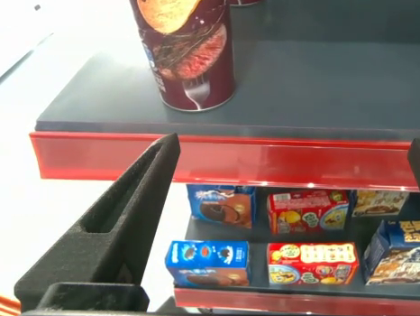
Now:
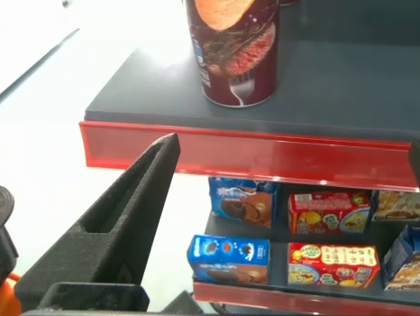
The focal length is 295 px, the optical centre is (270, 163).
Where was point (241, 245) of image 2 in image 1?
[220, 248]
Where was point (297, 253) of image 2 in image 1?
[277, 253]
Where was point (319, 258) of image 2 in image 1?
[298, 257]
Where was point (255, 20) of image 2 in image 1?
[202, 22]
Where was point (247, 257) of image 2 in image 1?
[226, 261]
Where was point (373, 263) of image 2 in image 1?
[352, 259]
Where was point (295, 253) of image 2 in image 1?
[274, 253]
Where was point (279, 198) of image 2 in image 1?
[258, 199]
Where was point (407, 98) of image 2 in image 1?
[367, 96]
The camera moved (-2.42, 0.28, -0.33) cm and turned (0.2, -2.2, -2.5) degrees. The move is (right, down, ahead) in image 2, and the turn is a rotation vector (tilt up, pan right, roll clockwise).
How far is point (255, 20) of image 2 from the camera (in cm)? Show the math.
In image 1: (202, 22)
Lens distortion: small
Without the rotation = (202, 22) rotated by (-0.2, 2.2, 2.5) degrees = (220, 22)
Shift in x = 220 - 255 = -35 px
Pixels from centre = 220 - 270 = -50 px
Depth = (focal length × move right - pixels from centre × move ahead) / shift = (295 × (-2.42) - (-50) × (-0.33)) / (-35) = (-713.9 - 16.5) / (-35) = -730.4 / (-35) = 20.9 cm
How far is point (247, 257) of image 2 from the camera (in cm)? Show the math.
In image 1: (226, 261)
Lens distortion: small
Without the rotation = (226, 261) rotated by (-0.2, 2.2, 2.5) degrees = (233, 260)
Shift in x = 233 - 247 = -14 px
Pixels from centre = 233 - 270 = -37 px
Depth = (focal length × move right - pixels from centre × move ahead) / shift = (295 × (-2.42) - (-37) × (-0.33)) / (-14) = (-713.9 - 12.21) / (-14) = -726.11 / (-14) = 51.9 cm
